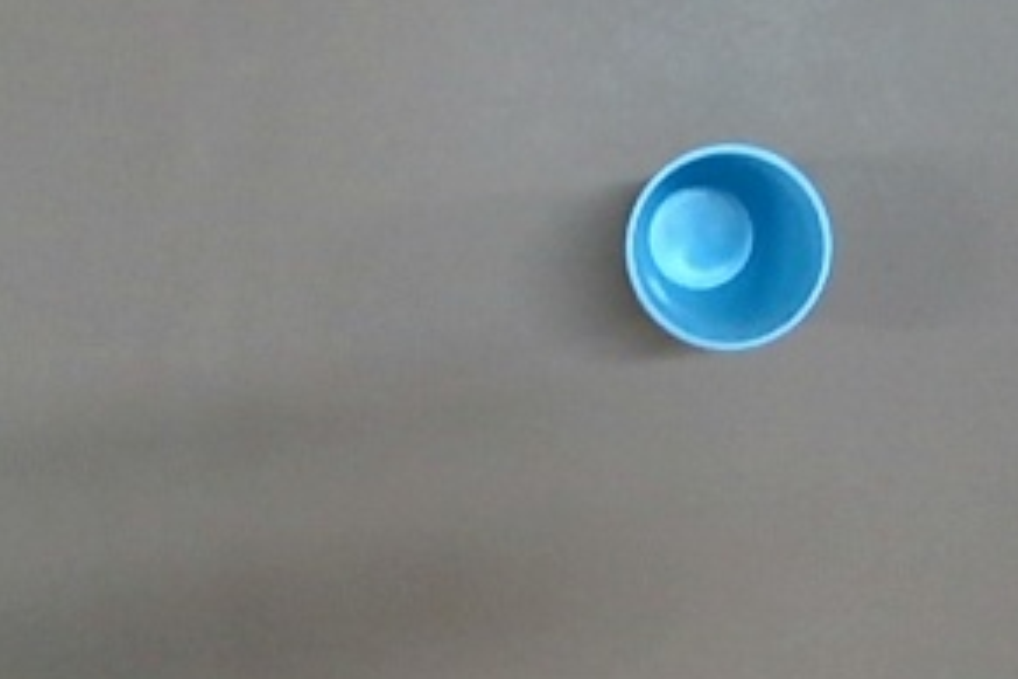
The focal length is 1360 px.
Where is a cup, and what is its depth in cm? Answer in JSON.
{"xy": [729, 246], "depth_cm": 61.4}
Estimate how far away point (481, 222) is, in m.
0.629
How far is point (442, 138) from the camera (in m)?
0.624
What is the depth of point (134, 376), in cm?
63.7
